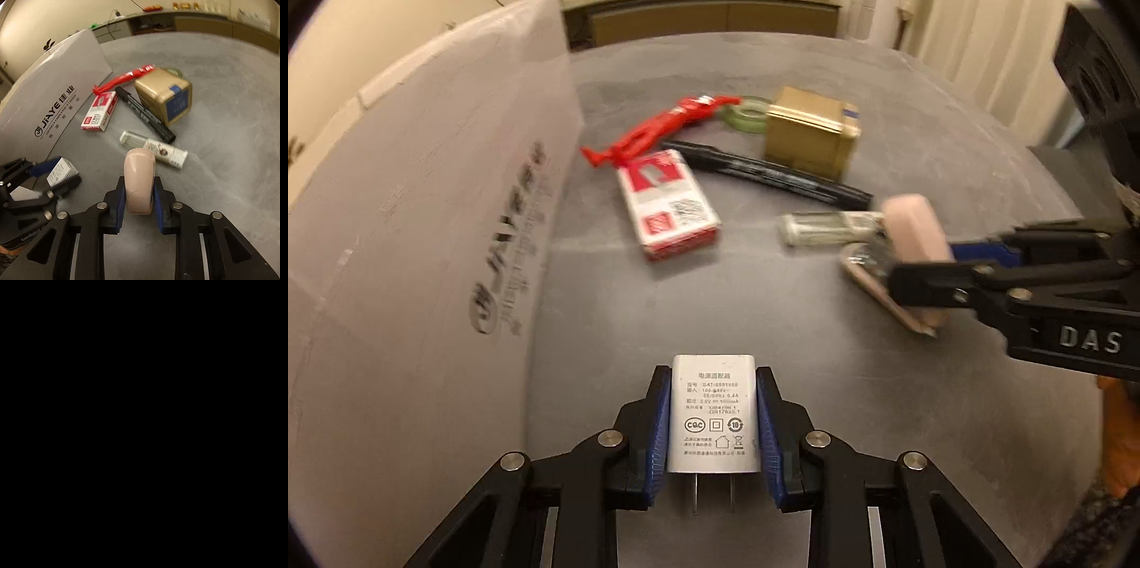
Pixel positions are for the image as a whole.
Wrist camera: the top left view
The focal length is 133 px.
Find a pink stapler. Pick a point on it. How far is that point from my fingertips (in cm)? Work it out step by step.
Where the fingertips would meet: at (139, 182), depth ≈ 12.9 cm
Pink stapler: at (139, 179), depth ≈ 10.1 cm
Ahead = object depth − fingertip depth = 10.1 − 12.9 = -2.8 cm
Right of the fingertips ≈ -0.1 cm
Down from the fingertips ≈ -1.1 cm
Straight-line distance = √(ahead² + right² + down²) = √((-2.8)² + (-0.1)² + (-1.1)²) = 3.0 cm
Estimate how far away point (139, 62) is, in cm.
22.2
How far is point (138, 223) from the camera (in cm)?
10.4
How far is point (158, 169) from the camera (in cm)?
12.2
